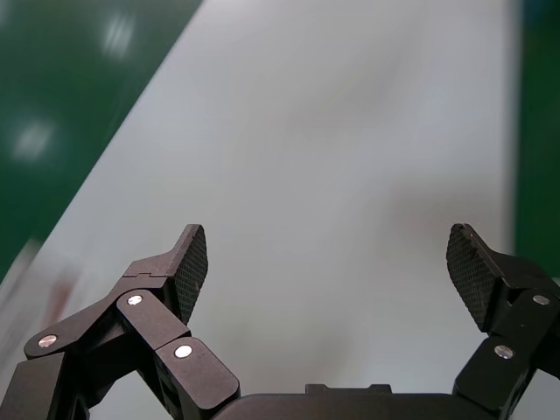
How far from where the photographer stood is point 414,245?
419 mm

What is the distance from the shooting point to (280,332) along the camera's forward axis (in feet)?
1.228

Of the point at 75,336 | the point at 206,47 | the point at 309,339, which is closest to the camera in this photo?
the point at 75,336

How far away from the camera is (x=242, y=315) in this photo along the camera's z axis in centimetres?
38.0

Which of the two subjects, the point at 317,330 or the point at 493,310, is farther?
the point at 317,330

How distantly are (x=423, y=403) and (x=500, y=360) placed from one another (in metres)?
0.023

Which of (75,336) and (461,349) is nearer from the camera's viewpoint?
(75,336)

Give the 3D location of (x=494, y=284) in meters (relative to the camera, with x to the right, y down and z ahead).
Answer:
(0.068, 0.024, 0.116)

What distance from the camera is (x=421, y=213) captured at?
436mm

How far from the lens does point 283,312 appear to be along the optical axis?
383mm

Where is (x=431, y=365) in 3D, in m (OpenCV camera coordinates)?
(0.149, 0.152, 0.362)

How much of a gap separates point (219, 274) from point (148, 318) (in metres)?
0.302

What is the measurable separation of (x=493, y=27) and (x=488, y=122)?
184 millimetres

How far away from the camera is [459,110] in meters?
0.500

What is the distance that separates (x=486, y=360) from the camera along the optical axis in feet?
0.257

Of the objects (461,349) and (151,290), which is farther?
(461,349)

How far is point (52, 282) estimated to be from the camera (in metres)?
0.388

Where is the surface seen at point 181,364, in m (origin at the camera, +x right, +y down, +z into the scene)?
(-0.021, 0.034, 0.083)

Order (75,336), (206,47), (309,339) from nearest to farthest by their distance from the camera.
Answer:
1. (75,336)
2. (309,339)
3. (206,47)

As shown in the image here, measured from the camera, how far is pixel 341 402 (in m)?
0.070

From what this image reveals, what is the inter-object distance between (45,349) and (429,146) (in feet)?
1.538

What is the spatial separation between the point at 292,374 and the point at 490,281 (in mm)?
278

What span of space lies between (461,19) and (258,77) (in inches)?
13.12
